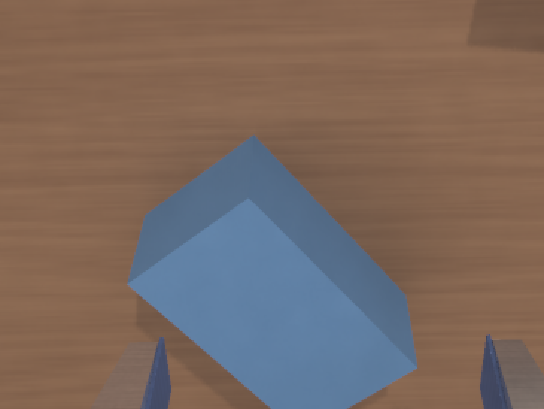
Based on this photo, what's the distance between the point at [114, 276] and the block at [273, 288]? Somewhere around 4.9 cm.
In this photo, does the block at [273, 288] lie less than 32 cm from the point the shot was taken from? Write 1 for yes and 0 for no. 1
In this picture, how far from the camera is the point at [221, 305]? Looks like 18.3 cm.
